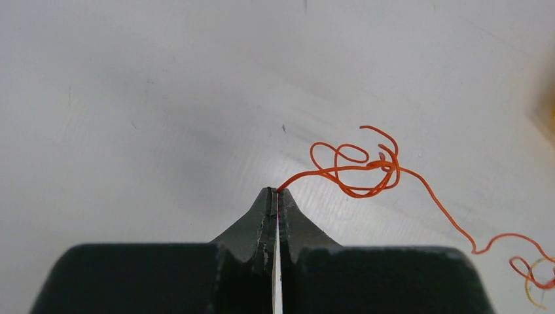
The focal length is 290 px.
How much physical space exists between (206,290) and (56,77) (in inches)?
11.70

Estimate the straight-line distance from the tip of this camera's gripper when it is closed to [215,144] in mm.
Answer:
126

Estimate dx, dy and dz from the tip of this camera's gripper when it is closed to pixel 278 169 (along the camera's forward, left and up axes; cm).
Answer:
(11.4, -0.2, 0.7)

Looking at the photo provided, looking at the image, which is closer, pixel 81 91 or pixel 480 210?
pixel 81 91

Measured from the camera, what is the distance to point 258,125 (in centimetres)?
26.2

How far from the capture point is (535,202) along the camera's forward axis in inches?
11.27

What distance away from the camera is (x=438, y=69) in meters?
0.277

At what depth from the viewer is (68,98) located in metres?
0.251

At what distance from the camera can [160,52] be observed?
256 millimetres

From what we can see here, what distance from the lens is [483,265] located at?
0.926 feet

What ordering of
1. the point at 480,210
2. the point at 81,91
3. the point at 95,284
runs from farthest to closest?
the point at 480,210 > the point at 81,91 > the point at 95,284

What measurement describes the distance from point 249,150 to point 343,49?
129 millimetres

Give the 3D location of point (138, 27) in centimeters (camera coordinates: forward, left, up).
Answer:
(25.5, 12.3, 11.4)

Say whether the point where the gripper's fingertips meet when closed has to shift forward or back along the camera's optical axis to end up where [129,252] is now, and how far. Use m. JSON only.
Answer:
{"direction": "back", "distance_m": 0.114}

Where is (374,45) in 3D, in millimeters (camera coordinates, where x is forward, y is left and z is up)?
(272, -91, 106)

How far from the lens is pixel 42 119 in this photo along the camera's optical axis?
0.249 meters

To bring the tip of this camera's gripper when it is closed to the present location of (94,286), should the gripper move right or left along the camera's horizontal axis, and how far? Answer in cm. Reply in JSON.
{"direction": "left", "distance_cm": 1.9}

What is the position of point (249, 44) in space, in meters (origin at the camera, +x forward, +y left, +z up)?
(0.262, 0.026, 0.103)

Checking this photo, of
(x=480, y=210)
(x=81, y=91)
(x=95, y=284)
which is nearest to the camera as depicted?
(x=95, y=284)

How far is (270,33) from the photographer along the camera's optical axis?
264 mm

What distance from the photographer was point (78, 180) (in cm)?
25.1

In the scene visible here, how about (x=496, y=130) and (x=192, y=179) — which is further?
(x=496, y=130)

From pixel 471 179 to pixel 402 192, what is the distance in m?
0.073

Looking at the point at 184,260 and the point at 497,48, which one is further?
the point at 497,48

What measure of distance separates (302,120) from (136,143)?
14.9 centimetres

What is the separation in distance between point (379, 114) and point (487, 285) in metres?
0.204

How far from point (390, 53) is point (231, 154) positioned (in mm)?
178
